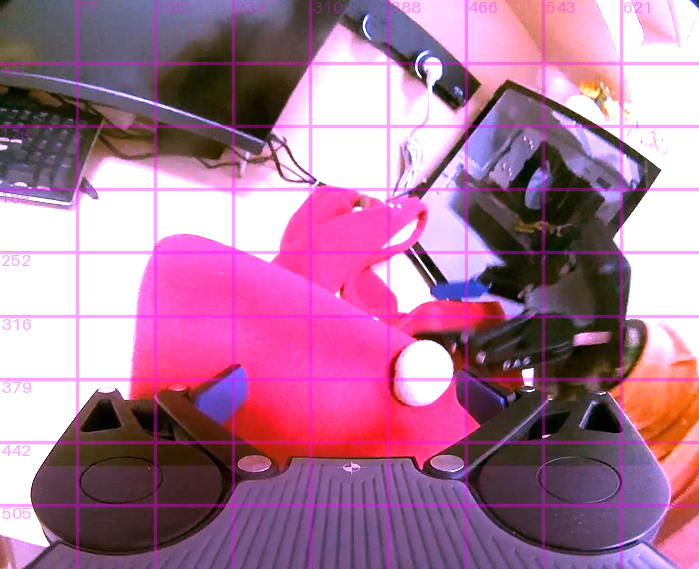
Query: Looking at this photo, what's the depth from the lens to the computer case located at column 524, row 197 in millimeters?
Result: 480 mm.
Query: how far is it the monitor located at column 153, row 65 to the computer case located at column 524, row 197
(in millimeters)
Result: 550 mm.
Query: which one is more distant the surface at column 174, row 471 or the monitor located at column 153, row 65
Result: The monitor located at column 153, row 65.
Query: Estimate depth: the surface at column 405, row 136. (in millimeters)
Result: 584 mm.
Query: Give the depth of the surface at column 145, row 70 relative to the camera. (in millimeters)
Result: 212 mm.
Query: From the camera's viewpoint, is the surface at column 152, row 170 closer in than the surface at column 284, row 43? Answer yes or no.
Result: No.
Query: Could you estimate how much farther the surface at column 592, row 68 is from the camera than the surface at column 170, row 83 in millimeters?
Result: 165 mm.
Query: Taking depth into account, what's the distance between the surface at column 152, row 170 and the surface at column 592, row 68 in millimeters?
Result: 775 mm.
